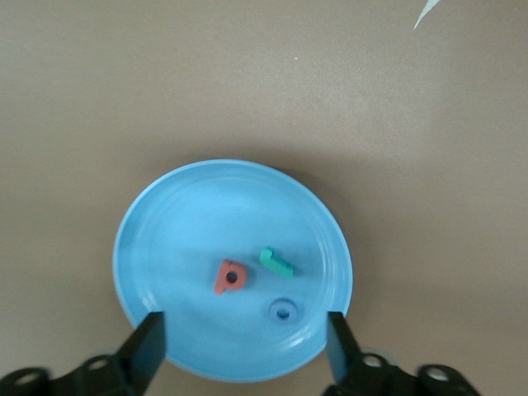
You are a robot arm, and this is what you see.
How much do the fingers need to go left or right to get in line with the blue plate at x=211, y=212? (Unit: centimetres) left 3.6
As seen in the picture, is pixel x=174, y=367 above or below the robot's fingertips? below
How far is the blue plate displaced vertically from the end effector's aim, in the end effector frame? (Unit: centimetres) up 4.4
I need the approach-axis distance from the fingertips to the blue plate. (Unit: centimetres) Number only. 11.0
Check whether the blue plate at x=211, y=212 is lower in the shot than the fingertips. no
